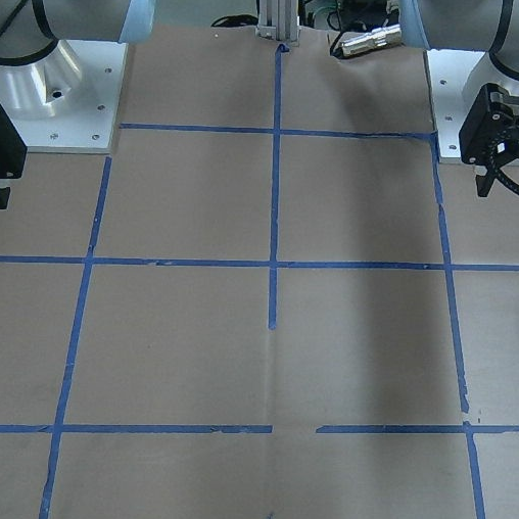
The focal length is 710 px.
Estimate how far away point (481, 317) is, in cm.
94.6
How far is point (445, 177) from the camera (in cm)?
105.8
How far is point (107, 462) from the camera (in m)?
0.828
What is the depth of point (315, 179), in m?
1.047
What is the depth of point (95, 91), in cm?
109.7
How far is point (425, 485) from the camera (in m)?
0.827
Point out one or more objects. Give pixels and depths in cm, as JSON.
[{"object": "silver cylindrical connector", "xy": [376, 38], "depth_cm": 117.5}, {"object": "black power adapter", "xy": [364, 7], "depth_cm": 222.4}, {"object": "aluminium frame post", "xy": [277, 11], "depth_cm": 114.9}]
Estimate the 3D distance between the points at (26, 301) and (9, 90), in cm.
33.1
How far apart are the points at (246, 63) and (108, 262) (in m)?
0.426
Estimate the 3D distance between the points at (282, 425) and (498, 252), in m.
0.392
